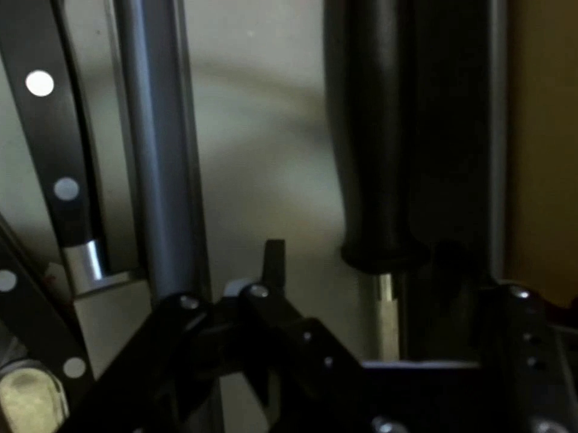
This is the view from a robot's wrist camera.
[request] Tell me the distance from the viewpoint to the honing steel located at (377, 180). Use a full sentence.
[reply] Looking through the camera, the honing steel located at (377, 180) is about 16.6 centimeters away.
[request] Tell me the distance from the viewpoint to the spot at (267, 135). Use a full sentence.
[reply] Looking through the camera, the spot at (267, 135) is about 17.5 centimeters away.
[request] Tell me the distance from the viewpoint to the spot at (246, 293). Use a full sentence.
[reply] Looking through the camera, the spot at (246, 293) is about 12.2 centimeters away.
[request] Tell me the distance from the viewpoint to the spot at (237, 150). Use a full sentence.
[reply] Looking through the camera, the spot at (237, 150) is about 17.4 centimeters away.
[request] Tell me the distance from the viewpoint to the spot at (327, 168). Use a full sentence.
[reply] Looking through the camera, the spot at (327, 168) is about 18.2 centimeters away.
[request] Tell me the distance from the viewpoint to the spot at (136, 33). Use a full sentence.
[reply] Looking through the camera, the spot at (136, 33) is about 13.1 centimeters away.
